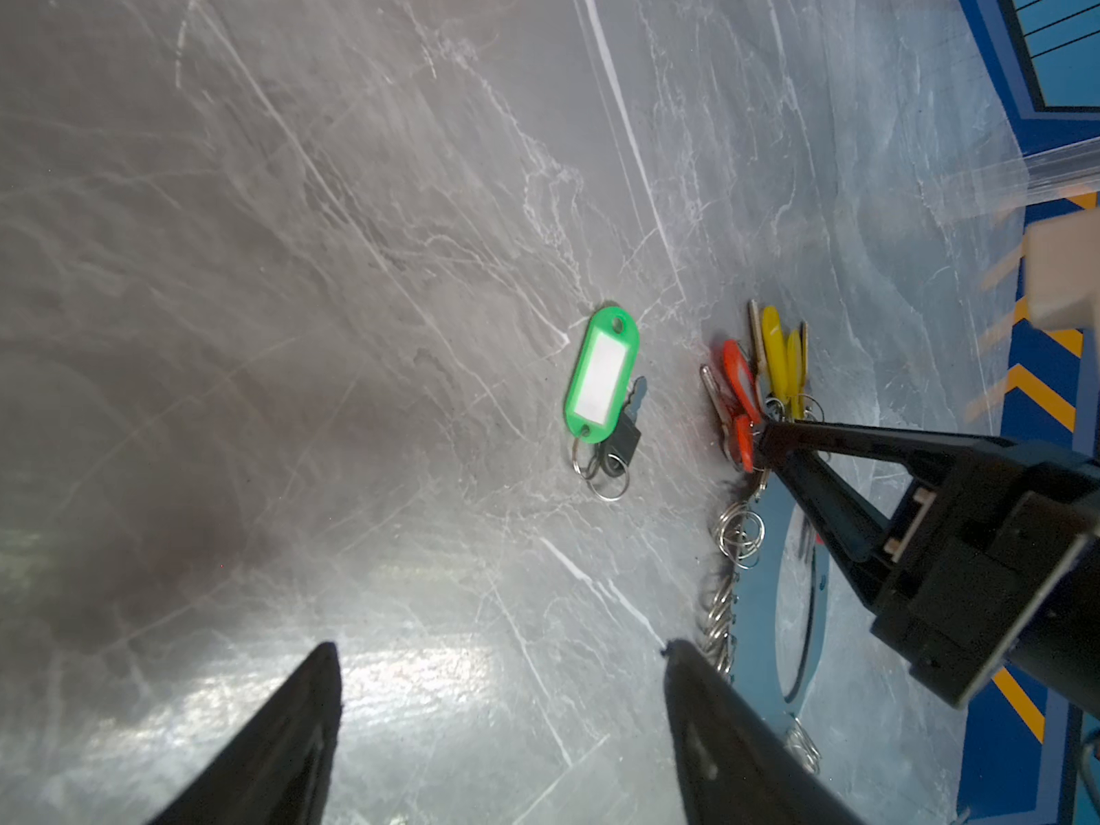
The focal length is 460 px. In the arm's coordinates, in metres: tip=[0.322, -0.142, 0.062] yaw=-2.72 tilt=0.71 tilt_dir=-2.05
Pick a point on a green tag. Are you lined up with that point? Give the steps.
Green tag: at (597, 390)
Spot straight below the gripper: (404, 583)
Gap right in the picture ≈ 0.073 m
Gap up in the picture ≈ 0.051 m
Picture right, in the arm's axes = (cos(yaw), sin(yaw)) = (cos(-2.72), sin(-2.72)) = (-0.912, -0.409)
Picture up, in the arm's axes = (-sin(yaw), cos(yaw)) = (0.409, -0.912)
Move = gap right · picture right + gap up · picture up = 0.073 · (-0.912, -0.409) + 0.051 · (0.409, -0.912) = (-0.046, -0.076) m
Target = tip + move = (0.322, -0.142) + (-0.046, -0.076) = (0.276, -0.218) m
Distance to move = √((-0.046)² + (-0.076)²) = 0.089 m
Lined up (within 0.02 m)? 0.089 ≥ 0.02, so no
